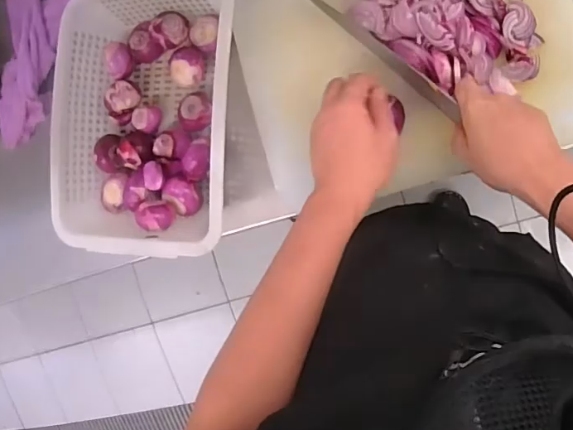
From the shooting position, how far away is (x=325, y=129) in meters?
0.469

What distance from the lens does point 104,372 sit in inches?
67.10

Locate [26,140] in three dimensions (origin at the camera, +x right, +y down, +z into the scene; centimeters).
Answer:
(-39.5, -11.5, 68.9)

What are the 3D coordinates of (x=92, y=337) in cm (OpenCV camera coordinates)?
(-69.4, 40.9, 166.2)

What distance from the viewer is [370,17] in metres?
0.523

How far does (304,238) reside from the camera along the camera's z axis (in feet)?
1.489

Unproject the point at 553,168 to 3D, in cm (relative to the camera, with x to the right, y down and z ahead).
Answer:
(22.2, -4.2, 38.6)

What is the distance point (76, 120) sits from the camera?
600 mm

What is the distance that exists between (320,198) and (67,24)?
39.1 cm

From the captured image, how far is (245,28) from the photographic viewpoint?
1.865 ft

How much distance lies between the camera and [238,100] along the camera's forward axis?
594 millimetres

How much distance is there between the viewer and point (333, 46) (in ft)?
1.787

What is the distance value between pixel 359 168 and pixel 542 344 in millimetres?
273

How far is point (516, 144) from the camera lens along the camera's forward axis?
1.291 feet
